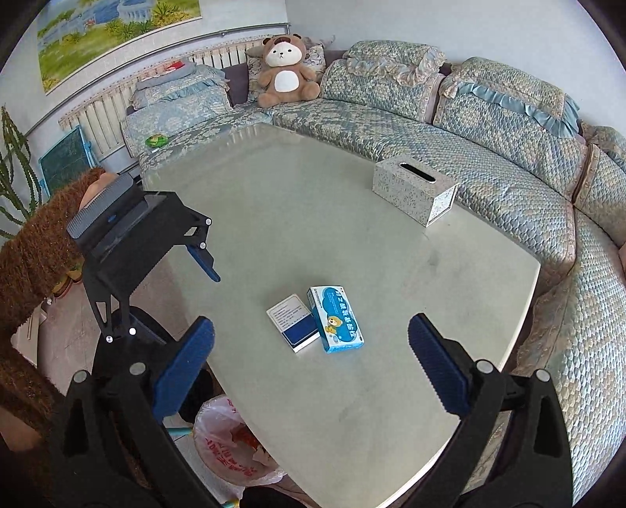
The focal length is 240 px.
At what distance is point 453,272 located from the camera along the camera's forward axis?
417 mm

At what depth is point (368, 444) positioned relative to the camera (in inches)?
9.70

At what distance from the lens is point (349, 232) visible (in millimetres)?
515

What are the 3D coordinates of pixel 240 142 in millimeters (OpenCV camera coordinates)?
(-318, -485, 941)

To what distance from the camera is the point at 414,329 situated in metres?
0.104

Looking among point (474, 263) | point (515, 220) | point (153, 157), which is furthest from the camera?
point (153, 157)

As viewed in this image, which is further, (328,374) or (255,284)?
(255,284)

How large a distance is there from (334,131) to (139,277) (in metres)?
1.147

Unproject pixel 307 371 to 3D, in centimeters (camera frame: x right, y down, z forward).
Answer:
(-0.9, 17.7, 33.1)

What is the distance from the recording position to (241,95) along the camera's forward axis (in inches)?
70.23

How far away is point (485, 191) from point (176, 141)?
5.832ft

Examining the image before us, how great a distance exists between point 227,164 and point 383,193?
0.573m

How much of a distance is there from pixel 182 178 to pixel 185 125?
3.680 feet

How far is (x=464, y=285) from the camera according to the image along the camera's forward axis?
39.4 centimetres

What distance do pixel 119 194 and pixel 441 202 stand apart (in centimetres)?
56.8

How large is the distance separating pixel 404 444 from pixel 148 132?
211.6 cm

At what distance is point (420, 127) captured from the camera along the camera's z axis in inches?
42.18

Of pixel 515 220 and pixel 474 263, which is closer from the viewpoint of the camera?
pixel 474 263

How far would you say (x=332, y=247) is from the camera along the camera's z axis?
49.0 centimetres

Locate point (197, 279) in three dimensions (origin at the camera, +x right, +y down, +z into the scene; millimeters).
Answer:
(-243, 55, 468)

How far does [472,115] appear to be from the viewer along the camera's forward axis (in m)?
0.888

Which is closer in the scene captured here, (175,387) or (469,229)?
(175,387)

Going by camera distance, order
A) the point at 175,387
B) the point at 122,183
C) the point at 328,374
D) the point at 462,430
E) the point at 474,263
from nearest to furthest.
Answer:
the point at 462,430 → the point at 175,387 → the point at 122,183 → the point at 328,374 → the point at 474,263
